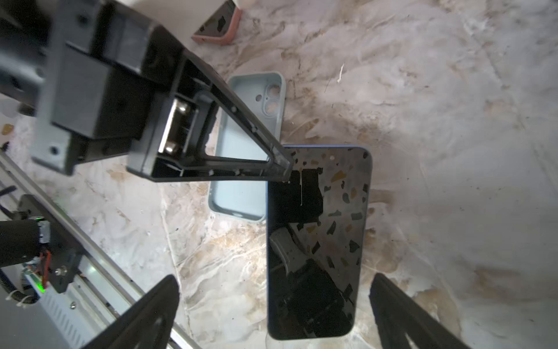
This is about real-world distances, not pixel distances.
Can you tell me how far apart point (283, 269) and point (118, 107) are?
0.132 meters

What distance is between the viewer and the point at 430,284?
152 mm

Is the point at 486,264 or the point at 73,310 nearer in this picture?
the point at 486,264

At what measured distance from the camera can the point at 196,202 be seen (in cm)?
23.6

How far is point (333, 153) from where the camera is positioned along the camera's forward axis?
142 mm

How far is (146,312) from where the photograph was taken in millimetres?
71

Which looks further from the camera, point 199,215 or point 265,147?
point 199,215

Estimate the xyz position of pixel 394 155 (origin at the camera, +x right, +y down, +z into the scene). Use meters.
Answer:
(0.103, -0.014, 0.170)

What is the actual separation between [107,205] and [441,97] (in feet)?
1.382

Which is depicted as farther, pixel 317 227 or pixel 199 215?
pixel 199 215

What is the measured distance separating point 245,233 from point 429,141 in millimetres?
187

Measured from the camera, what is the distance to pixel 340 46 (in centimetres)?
19.7

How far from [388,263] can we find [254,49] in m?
0.249

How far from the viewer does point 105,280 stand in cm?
27.3

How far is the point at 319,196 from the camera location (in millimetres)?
142

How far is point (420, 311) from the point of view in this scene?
69 millimetres

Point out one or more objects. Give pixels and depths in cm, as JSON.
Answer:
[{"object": "marble bench", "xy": [438, 151], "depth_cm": 16.0}, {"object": "blue-rimmed phone", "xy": [317, 242], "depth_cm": 14.4}, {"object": "pale blue-grey phone case", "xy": [239, 197], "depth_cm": 21.7}, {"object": "pink-cased phone", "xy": [220, 26], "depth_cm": 24.0}]

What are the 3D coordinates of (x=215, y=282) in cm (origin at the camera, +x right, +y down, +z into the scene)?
(-6.6, 11.3, 21.5)
